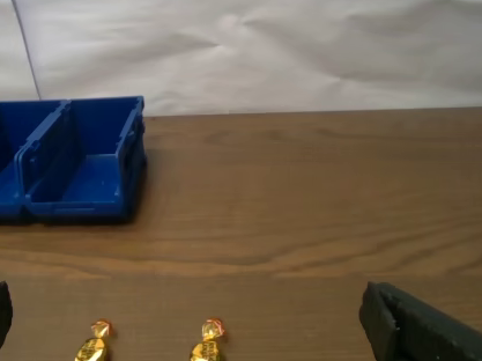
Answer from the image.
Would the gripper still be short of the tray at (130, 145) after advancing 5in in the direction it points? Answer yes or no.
Yes

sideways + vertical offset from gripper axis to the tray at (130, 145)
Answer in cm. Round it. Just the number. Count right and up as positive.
[-7, -10]

